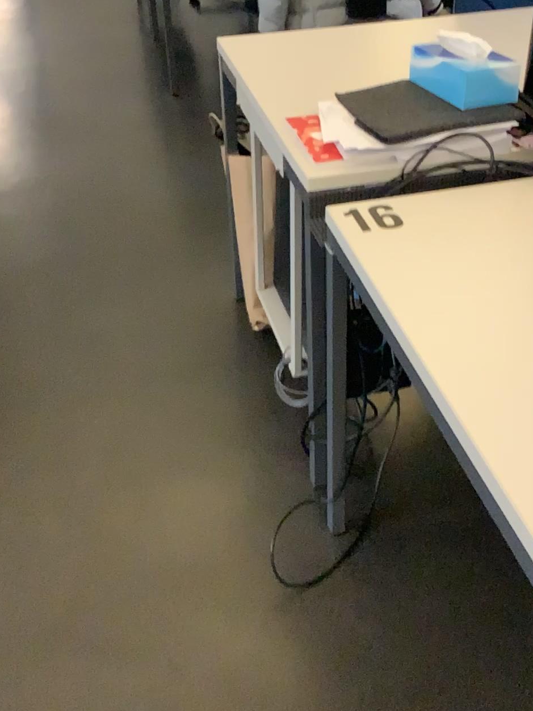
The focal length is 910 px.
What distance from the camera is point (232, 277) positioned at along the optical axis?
2.64 m

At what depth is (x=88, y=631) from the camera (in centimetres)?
170

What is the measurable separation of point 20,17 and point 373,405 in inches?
147

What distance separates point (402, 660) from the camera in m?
1.62

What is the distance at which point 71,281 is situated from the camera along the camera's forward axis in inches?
105

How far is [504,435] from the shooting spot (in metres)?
0.99

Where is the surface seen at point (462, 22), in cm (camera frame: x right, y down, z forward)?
(47, -79, 210)

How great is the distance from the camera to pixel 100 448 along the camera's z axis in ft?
6.89

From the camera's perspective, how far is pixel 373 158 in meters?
1.52

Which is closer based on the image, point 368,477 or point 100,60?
point 368,477

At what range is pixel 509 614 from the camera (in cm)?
170

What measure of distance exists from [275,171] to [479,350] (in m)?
0.71

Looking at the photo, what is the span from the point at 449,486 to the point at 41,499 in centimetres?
86

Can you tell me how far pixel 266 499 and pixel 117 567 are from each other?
0.33m

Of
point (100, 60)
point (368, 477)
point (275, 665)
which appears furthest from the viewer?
point (100, 60)

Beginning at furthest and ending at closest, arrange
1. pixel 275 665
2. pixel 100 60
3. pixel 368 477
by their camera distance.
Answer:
pixel 100 60, pixel 368 477, pixel 275 665

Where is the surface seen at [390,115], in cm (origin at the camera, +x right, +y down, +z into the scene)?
(22, -43, 159)

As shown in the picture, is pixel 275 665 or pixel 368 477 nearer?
pixel 275 665

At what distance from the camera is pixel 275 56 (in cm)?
202

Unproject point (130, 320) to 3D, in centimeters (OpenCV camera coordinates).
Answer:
(-37, -10, 250)

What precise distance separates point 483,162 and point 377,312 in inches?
18.7

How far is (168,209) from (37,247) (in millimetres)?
445
